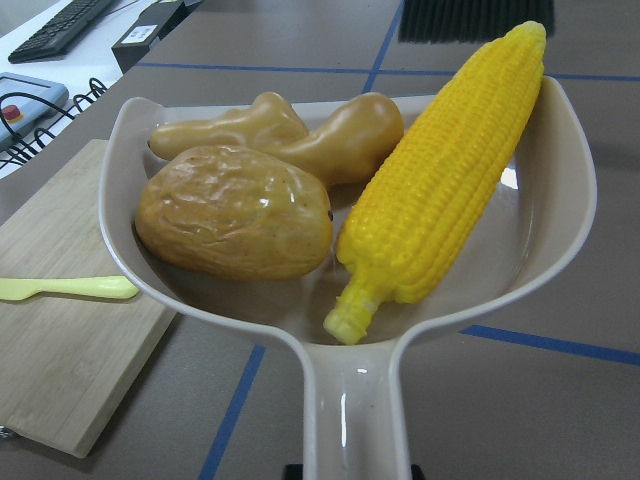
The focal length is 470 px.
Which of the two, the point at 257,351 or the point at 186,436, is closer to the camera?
the point at 186,436

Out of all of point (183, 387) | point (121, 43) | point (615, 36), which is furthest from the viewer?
point (121, 43)

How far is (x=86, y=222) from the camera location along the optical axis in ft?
1.56

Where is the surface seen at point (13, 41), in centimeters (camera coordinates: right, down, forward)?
(-79.7, -52.3, 119.8)

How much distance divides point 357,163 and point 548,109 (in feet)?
0.28

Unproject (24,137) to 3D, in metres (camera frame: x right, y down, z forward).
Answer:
(-0.533, -0.190, 0.835)

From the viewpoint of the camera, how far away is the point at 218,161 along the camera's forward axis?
0.18 metres

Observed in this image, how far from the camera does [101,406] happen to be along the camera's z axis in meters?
0.33

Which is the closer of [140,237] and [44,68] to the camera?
[140,237]

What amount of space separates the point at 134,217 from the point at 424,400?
230mm

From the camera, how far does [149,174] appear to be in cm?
21.3

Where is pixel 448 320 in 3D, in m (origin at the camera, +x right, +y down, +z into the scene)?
(0.036, 0.022, 0.133)

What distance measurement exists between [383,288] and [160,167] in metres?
0.12

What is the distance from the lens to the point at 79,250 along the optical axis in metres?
0.45

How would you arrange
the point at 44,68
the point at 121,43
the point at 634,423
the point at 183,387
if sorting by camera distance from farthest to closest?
the point at 44,68 → the point at 121,43 → the point at 183,387 → the point at 634,423

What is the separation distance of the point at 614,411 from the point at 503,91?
23.5 centimetres

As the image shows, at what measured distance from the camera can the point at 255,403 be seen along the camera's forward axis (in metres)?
0.34

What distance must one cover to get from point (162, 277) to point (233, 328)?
64mm

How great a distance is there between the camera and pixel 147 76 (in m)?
0.73

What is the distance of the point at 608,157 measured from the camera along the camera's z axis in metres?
0.47

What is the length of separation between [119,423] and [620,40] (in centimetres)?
73.5

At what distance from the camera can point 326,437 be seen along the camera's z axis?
0.12 m

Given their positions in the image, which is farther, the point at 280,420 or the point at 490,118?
the point at 280,420
